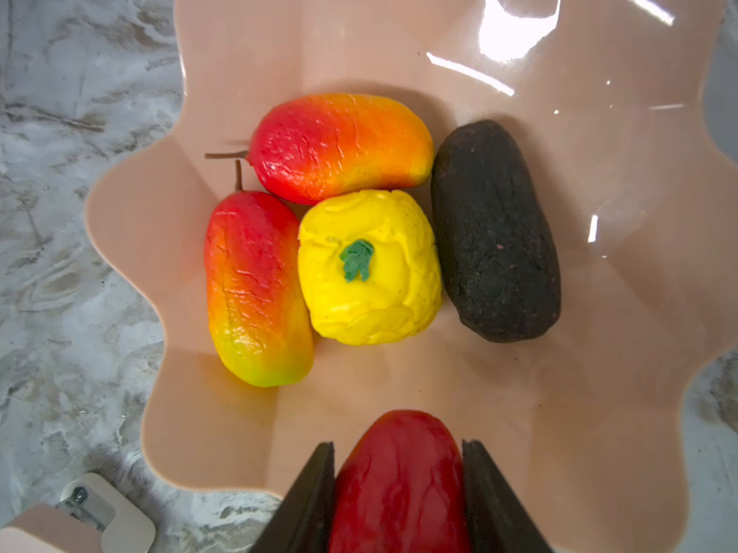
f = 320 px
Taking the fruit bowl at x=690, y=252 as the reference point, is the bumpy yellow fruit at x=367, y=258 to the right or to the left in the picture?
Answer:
Left.
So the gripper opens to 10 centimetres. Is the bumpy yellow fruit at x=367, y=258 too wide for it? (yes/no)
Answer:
No.
